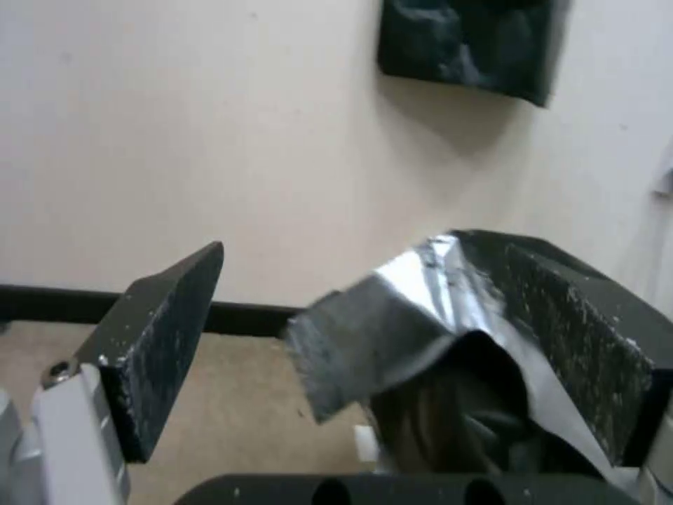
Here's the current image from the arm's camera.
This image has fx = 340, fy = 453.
Operator: Identify whichever of pixel (256,386) and pixel (305,252) lies farther from the camera.
Robot: Probably pixel (305,252).
Operator: Along the viewing direction, how far away is pixel (150,41)?
Robot: That's 60.0 cm.
Operator: Estimate the distance from the camera to pixel (213,75).
Robot: It's about 60.6 cm away.
Operator: Camera distance of pixel (374,166)?
Robot: Close to 65.2 cm.
Operator: What's the range from the camera to pixel (19,308)?
Robot: It's roughly 63.2 cm from the lens.
